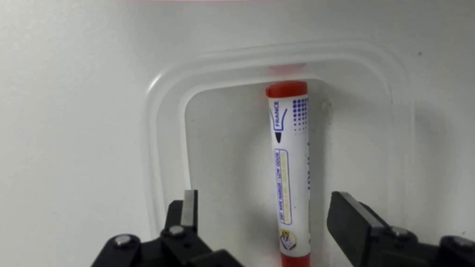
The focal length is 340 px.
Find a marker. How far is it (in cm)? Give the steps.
Position in the image: (293, 178)
Opposite edges: (275, 182), (309, 179)
Size in pixels = sqrt((309 - 275)**2 + (182 - 179)**2) = 34 px
Real size ~ 1.8 cm
Depth = focal length * real size / size in pixels = 340 * 1.8 / 34 = 18.0 cm
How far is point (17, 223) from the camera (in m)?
0.210
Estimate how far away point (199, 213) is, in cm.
20.7
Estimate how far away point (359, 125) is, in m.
0.192
